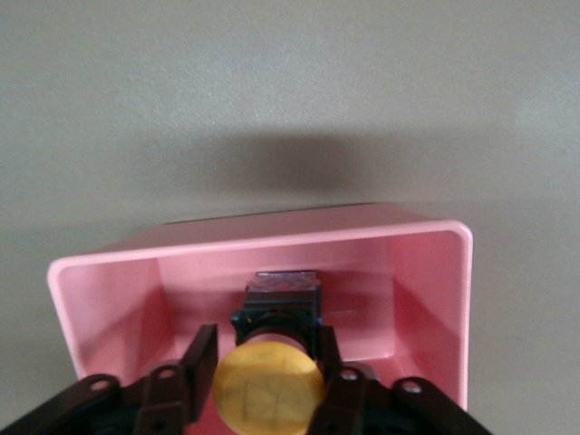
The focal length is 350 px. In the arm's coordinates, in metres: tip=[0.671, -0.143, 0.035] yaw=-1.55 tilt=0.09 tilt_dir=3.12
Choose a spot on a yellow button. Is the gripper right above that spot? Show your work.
Yellow button: pixel (269, 385)
Where the gripper would land: (269, 346)
Offset right in the picture ≈ 0.003 m
Offset up in the picture ≈ 0.013 m (measured in the arm's xy plane; from this camera angle, the point appears below the landing spot)
Picture right, in the arm's axes = (cos(yaw), sin(yaw)) = (cos(-1.55), sin(-1.55)) = (0.021, -1.000)
Picture up, in the arm's axes = (-sin(yaw), cos(yaw)) = (1.000, 0.021)
Move = offset right · picture right + offset up · picture up = 0.003 · (0.021, -1.000) + 0.013 · (1.000, 0.021) = (0.013, -0.003) m
Target = tip + move = (0.671, -0.143) + (0.013, -0.003) = (0.684, -0.146) m
Distance to move = √(0.013² + (-0.003)²) = 0.013 m
Lined up (within 0.02 m)? 0.013 < 0.02, so yes
